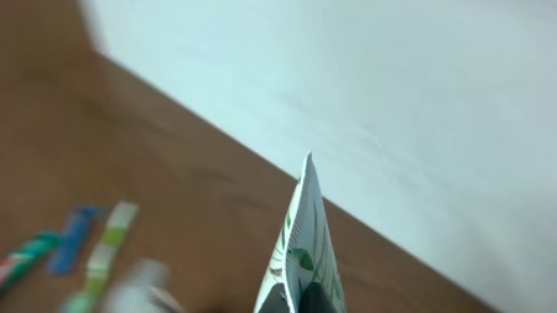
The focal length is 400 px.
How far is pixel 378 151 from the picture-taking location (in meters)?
0.493

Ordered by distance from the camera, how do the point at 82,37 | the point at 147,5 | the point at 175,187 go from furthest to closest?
the point at 82,37 → the point at 147,5 → the point at 175,187

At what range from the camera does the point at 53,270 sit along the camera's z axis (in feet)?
1.760

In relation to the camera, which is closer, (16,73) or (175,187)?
(175,187)

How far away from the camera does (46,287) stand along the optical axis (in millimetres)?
518

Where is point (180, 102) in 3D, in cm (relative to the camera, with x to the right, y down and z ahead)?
(-20.0, -11.1, 83.5)

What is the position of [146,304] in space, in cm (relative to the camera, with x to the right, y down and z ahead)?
(-10.8, 12.2, 32.8)

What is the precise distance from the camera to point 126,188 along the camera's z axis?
65.0 cm

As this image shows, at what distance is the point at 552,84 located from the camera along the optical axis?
1.036 ft

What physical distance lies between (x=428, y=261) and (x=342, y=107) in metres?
0.237

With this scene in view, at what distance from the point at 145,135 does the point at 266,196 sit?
0.279 m

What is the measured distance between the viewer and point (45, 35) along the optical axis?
35.64 inches

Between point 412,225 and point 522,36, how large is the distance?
0.890ft

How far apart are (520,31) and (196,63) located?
1.723 ft

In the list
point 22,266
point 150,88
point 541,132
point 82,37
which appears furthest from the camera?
point 82,37

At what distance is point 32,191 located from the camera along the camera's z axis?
25.66 inches

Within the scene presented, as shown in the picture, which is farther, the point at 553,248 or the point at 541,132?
the point at 553,248

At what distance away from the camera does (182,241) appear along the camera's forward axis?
56.8cm

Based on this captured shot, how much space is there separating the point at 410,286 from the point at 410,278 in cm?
1.1

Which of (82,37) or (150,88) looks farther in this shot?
(82,37)

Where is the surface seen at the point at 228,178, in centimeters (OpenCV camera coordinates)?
(-8.1, 3.7, 66.3)

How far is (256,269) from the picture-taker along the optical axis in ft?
1.743

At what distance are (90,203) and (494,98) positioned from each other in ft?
1.870
